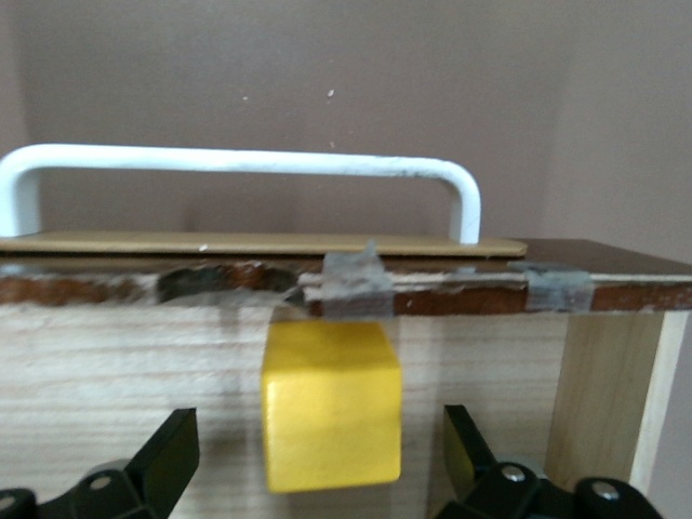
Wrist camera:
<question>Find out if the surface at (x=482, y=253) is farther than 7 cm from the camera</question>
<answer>yes</answer>
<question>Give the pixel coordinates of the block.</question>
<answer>(x=330, y=407)</answer>
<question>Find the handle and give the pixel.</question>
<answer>(x=238, y=161)</answer>
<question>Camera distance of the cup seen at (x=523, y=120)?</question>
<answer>no cup visible</answer>
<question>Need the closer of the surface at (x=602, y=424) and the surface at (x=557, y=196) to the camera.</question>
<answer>the surface at (x=602, y=424)</answer>
